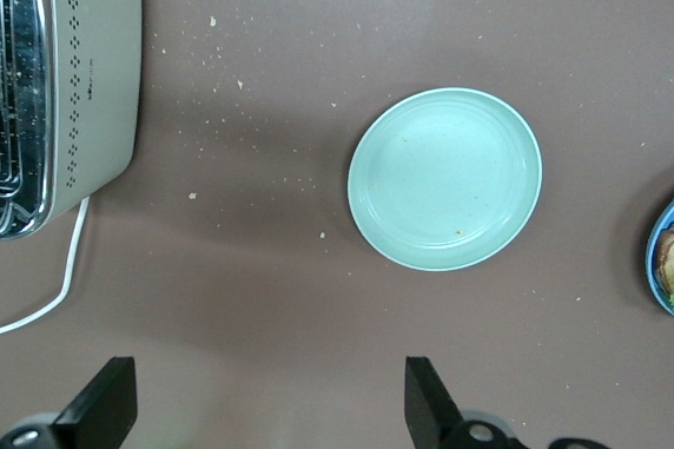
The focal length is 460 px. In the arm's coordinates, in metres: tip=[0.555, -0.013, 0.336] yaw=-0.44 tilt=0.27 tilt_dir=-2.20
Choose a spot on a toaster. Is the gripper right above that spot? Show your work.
Toaster: pixel (31, 11)
Spot straight below the gripper: (306, 141)
Offset right in the image ≈ -0.162 m
Offset up in the image ≈ 0.128 m
Image right, in the arm's axes = (cos(yaw), sin(yaw)) = (cos(-0.44), sin(-0.44)) = (0.905, -0.426)
Image up, in the arm's axes = (-sin(yaw), cos(yaw)) = (0.426, 0.905)
Move = offset right × image right + offset up × image up = -0.162 × (0.905, -0.426) + 0.128 × (0.426, 0.905) = (-0.092, 0.185) m
Target = tip + move = (0.555, -0.013) + (-0.092, 0.185) = (0.463, 0.172) m
Length of the move = √((-0.092)² + 0.185²) = 0.207 m
Lined up (within 0.02 m)? 0.207 ≥ 0.02, so no
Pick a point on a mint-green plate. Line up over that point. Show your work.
Mint-green plate: pixel (447, 171)
Spot straight below the gripper: (306, 141)
Offset right in the image ≈ 0.149 m
Offset up in the image ≈ -0.032 m
Image right, in the arm's axes = (cos(yaw), sin(yaw)) = (cos(-0.44), sin(-0.44)) = (0.905, -0.426)
Image up, in the arm's axes = (-sin(yaw), cos(yaw)) = (0.426, 0.905)
Move = offset right × image right + offset up × image up = 0.149 × (0.905, -0.426) + (-0.032) × (0.426, 0.905) = (0.121, -0.092) m
Target = tip + move = (0.555, -0.013) + (0.121, -0.092) = (0.676, -0.105) m
Length of the move = √(0.121² + (-0.092)²) = 0.152 m
Already lined up (within 0.02 m)? 0.152 ≥ 0.02, so no
